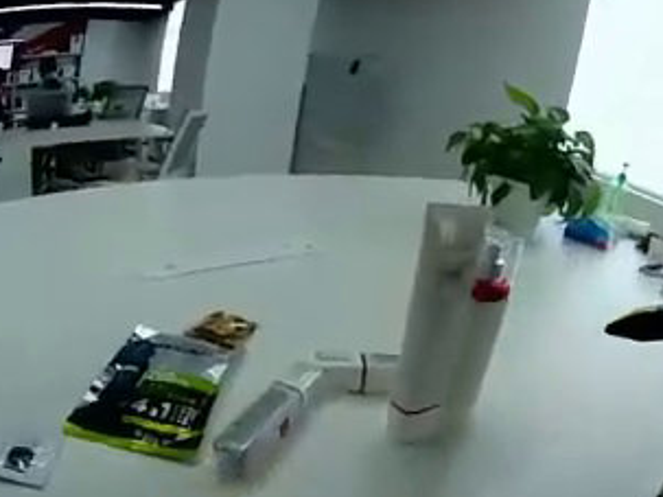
Input: What's the distance between pixel 274,456 and pixel 66,357 (centimeters)? Format: JSON
Output: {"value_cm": 23.8}
Input: So how far away from us is pixel 75,412 in this picture (centimeters)? Format: JSON
Output: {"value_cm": 31.7}
Input: How far away from the viewer does pixel 274,456 sit (centimeters)? Format: JSON
Output: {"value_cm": 30.9}
Input: Pixel 138,1 is how far from the camera (centimeters)? Format: JSON
Output: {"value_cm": 563.3}
Input: Depth order question: does pixel 66,357 come after pixel 388,77 going away from the camera? Format: JSON
Output: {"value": false}
Input: Estimate, in the real 3D scene, the distance from pixel 388,77 to pixel 75,412. Use centimeters. Format: JSON
Output: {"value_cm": 340.5}
